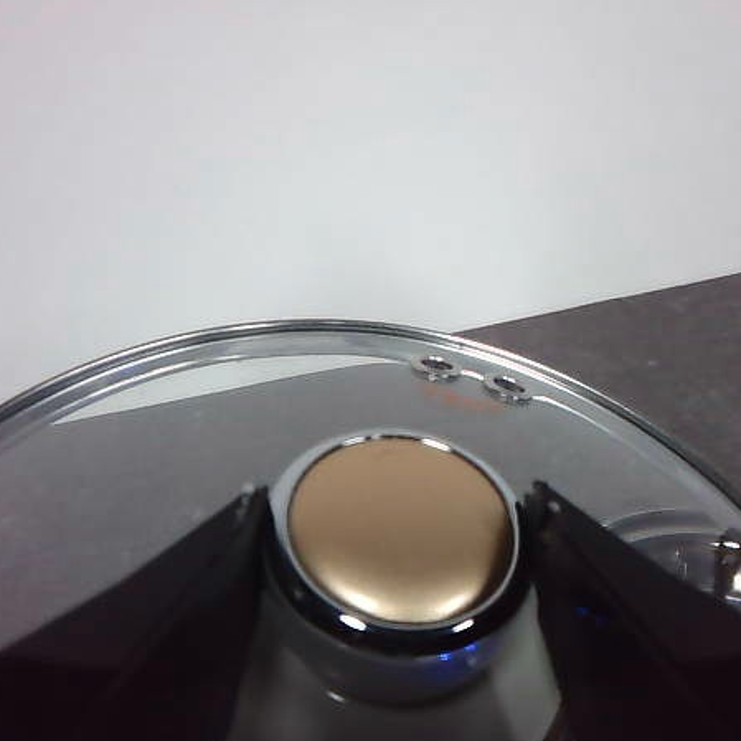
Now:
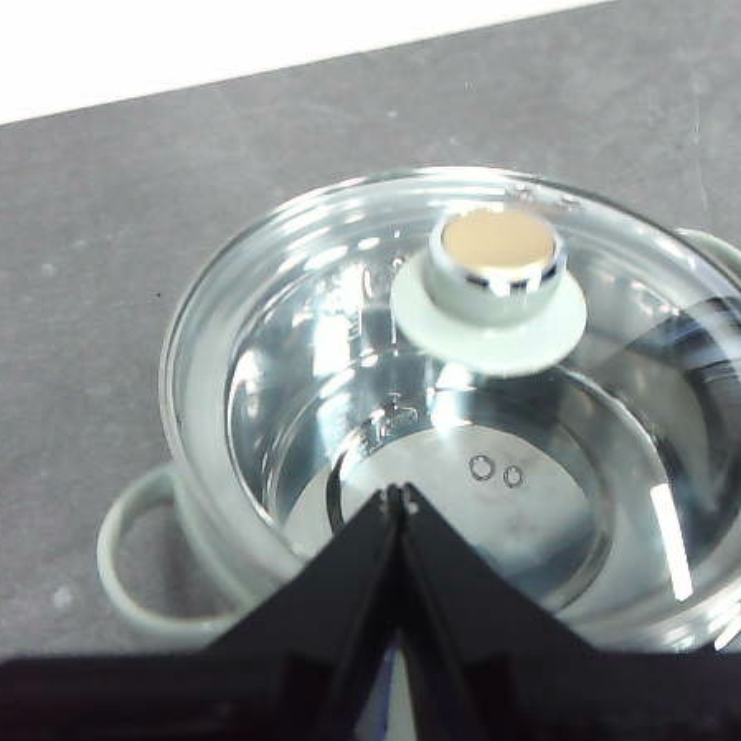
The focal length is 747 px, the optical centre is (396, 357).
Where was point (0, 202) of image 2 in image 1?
hidden
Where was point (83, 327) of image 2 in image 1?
hidden
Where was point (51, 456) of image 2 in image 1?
hidden
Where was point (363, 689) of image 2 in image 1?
on the gripper
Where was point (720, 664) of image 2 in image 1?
on the gripper
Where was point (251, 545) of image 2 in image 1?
out of view
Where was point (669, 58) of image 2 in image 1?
out of view
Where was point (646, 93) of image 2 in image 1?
out of view
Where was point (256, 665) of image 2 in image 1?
on the gripper
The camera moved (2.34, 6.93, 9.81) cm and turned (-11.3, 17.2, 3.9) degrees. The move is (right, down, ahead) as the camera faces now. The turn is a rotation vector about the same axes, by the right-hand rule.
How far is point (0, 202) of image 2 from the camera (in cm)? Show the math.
In image 1: hidden, so can't triangulate
Depth by eye ≈ 60.9 cm
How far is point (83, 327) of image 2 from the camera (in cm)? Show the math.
In image 1: hidden, so can't triangulate
Depth by eye ≈ 50.8 cm
